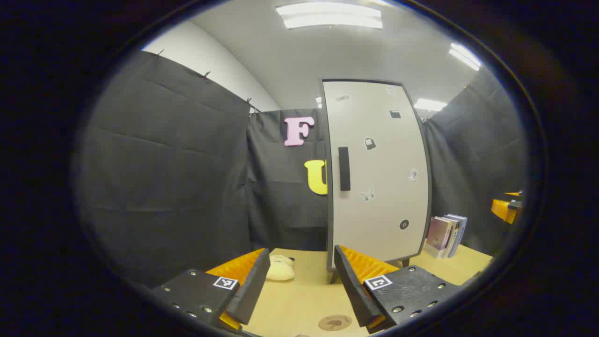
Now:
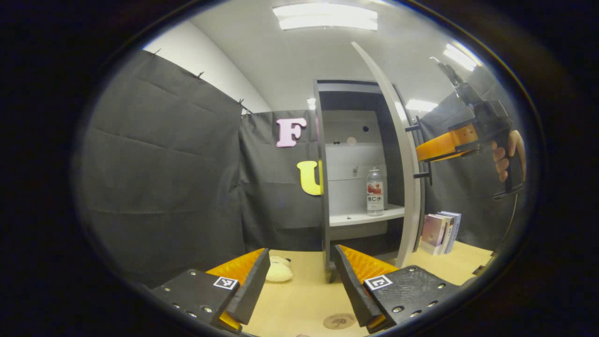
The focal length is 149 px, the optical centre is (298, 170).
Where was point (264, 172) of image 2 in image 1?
[271, 171]
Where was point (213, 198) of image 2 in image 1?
[220, 196]
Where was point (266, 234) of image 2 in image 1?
[273, 233]
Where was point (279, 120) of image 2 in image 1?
[286, 119]
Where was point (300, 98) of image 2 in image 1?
[308, 96]
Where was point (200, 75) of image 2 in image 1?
[206, 74]
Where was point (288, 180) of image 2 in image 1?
[295, 179]
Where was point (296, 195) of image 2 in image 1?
[303, 195]
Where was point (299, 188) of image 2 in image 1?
[306, 188]
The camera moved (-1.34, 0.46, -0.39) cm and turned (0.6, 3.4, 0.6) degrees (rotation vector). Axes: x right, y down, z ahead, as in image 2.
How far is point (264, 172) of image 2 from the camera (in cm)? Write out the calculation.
Match in image 1: (271, 171)
Lens distortion: small
With the camera's turn undone = (271, 171) rotated by (-0.6, -3.4, -0.6) degrees = (262, 173)
Parallax in x = 262 - 264 = -2 px, too small to triangulate
Depth ≈ 122.7 cm
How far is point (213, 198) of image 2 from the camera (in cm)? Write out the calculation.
Match in image 1: (220, 196)
Lens distortion: too large to triangulate
Depth ≈ 91.1 cm
